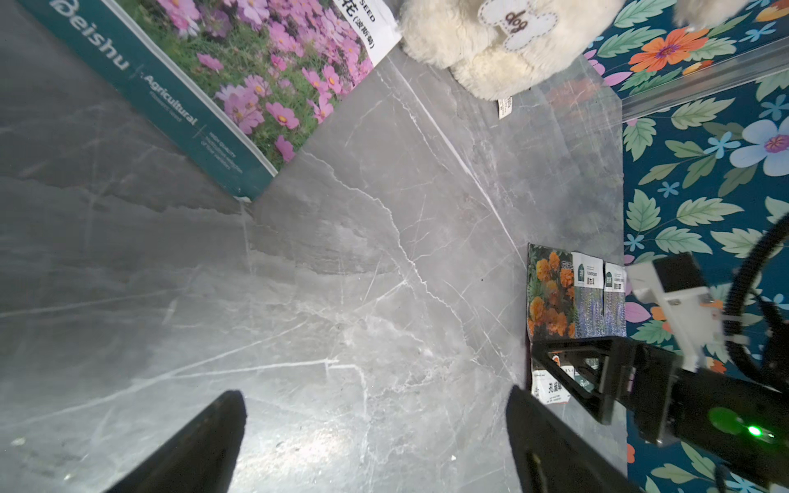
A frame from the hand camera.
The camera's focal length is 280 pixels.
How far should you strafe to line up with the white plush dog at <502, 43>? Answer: Right 91 mm.
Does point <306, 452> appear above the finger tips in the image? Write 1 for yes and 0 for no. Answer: 0.
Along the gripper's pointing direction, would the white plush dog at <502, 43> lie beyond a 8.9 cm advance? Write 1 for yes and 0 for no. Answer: 1
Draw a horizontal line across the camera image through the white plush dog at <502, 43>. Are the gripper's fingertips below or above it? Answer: Below.
